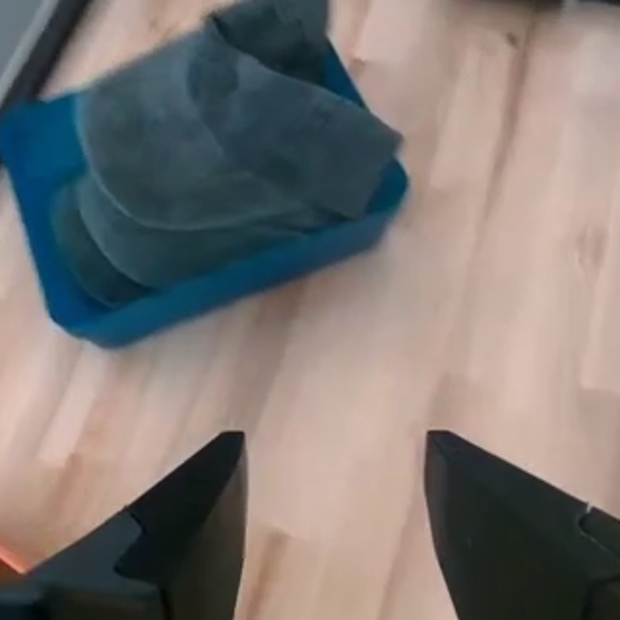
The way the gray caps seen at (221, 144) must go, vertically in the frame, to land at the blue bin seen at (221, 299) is down.
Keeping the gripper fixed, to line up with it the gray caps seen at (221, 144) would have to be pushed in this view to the right.
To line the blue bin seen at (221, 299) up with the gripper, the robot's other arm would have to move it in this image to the right.
